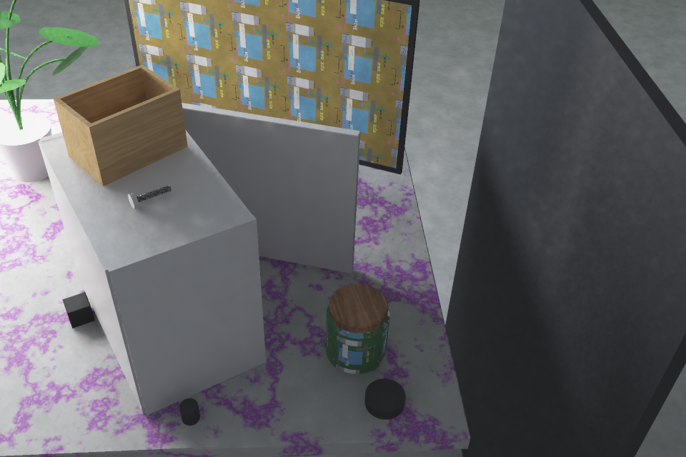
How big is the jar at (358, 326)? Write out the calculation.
Actual size ≈ 12.4 cm
Edge pixels: (358, 284), (358, 373)
Size in pixels = 373 - 284 = 89 px
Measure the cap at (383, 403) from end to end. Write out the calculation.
Actual size ≈ 5.5 cm
Edge pixels: (382, 418), (387, 379)
Size in pixels = sqrt((387 - 382)^2 + (418 - 379)^2) = 39 px
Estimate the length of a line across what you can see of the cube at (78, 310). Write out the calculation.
Actual size ≈ 4.3 cm
Edge pixels: (74, 296), (83, 323)
Size in pixels = sqrt((83 - 74)^2 + (323 - 296)^2) = 28 px
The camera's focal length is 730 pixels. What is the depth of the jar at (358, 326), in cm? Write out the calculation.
Distance = focal length * actual size / size in pixels = 730 * 12.4 / 89 = 101.7 cm
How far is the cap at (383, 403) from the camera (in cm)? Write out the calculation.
Distance = focal length * actual size / size in pixels = 730 * 5.5 / 39 = 102.9 cm
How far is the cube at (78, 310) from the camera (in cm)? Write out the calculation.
Distance = focal length * actual size / size in pixels = 730 * 4.3 / 28 = 112.1 cm
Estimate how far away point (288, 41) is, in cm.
115.2
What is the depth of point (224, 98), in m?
1.272
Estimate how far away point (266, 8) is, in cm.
112.9
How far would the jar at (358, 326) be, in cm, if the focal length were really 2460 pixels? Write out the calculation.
Distance = focal length * actual size / size in pixels = 2460 * 12.4 / 89 = 342.7 cm
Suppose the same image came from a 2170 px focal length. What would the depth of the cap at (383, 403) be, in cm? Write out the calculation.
Distance = focal length * actual size / size in pixels = 2170 * 5.5 / 39 = 306.0 cm
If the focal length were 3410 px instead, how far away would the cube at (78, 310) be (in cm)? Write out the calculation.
Distance = focal length * actual size / size in pixels = 3410 * 4.3 / 28 = 523.7 cm
